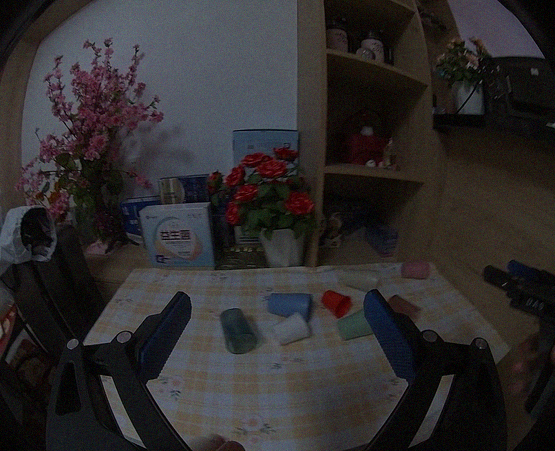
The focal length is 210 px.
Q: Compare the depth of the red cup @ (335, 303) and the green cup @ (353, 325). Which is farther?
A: The red cup.
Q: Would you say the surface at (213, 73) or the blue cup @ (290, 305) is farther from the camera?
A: The surface at (213, 73).
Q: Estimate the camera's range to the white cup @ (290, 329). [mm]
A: Roughly 434 millimetres.
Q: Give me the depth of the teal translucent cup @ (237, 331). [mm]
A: Roughly 404 millimetres.
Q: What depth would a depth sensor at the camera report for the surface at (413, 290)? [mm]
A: Roughly 610 millimetres.
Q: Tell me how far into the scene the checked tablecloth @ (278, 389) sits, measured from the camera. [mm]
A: Roughly 336 millimetres.
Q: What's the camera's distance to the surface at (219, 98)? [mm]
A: Roughly 813 millimetres.
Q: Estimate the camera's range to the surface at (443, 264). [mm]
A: Roughly 669 millimetres.
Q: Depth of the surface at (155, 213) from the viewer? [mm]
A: Roughly 700 millimetres.
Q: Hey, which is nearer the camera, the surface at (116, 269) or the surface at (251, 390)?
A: The surface at (251, 390).
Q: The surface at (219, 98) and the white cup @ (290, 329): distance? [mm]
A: Roughly 942 millimetres.
